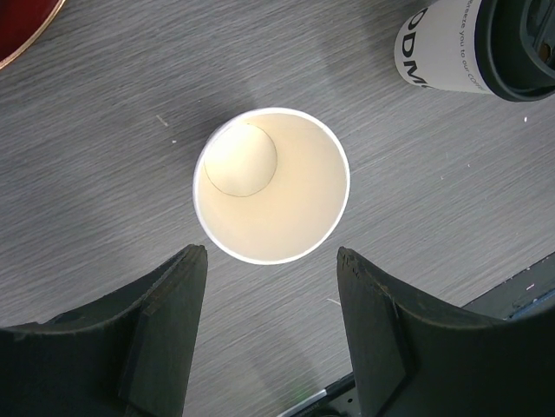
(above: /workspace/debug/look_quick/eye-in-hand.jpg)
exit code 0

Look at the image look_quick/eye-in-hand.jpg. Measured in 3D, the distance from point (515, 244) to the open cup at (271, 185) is 13in.
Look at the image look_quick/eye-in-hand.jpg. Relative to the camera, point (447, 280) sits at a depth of 16in.
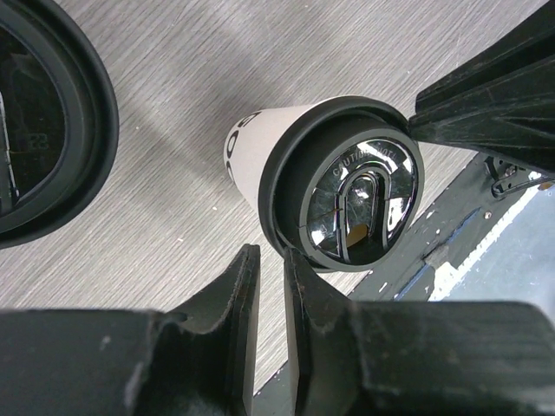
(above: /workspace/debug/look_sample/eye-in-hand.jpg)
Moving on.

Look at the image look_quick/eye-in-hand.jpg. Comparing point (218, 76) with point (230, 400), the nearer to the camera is point (218, 76).
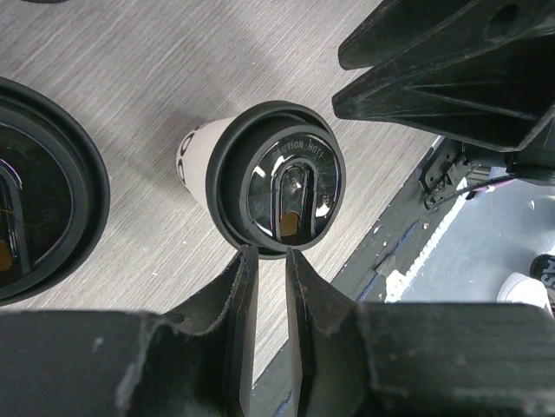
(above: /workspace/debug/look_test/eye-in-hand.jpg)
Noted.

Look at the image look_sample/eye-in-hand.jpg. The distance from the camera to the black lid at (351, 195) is 6in.
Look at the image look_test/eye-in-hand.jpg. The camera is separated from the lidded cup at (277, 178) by 7in.
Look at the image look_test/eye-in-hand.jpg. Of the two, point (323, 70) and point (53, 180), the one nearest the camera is point (53, 180).
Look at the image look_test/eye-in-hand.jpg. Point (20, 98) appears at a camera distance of 5in.
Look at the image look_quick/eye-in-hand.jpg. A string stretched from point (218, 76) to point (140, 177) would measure 4in.
